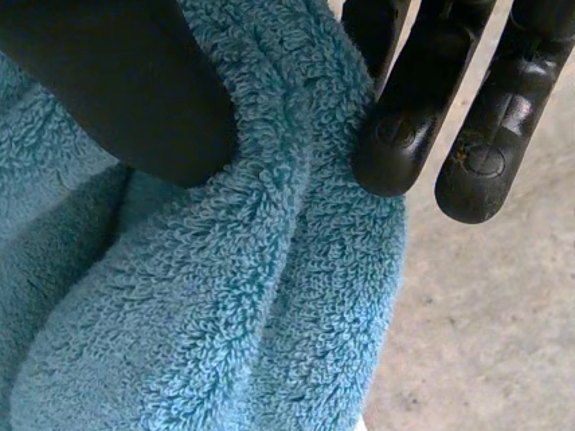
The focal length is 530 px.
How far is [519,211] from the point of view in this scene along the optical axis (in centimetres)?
68.1

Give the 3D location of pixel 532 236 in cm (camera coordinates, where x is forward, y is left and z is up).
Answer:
(66.8, -31.6, -2.8)

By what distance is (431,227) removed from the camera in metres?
0.735

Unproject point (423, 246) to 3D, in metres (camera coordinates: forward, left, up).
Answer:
(0.735, -0.191, -0.043)

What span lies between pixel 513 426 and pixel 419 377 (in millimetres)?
127

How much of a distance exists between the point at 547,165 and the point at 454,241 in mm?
154

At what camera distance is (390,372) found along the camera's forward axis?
2.380 feet

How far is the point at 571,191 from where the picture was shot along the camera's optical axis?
0.654 meters

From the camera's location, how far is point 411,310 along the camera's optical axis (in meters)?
0.727

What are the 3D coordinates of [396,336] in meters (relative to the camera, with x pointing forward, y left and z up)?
(0.729, -0.152, -0.167)

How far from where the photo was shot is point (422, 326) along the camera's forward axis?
0.717 metres

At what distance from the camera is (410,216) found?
75.1 cm

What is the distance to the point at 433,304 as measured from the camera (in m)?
0.715

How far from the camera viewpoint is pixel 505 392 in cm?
65.3

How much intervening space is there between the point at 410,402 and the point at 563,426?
187mm
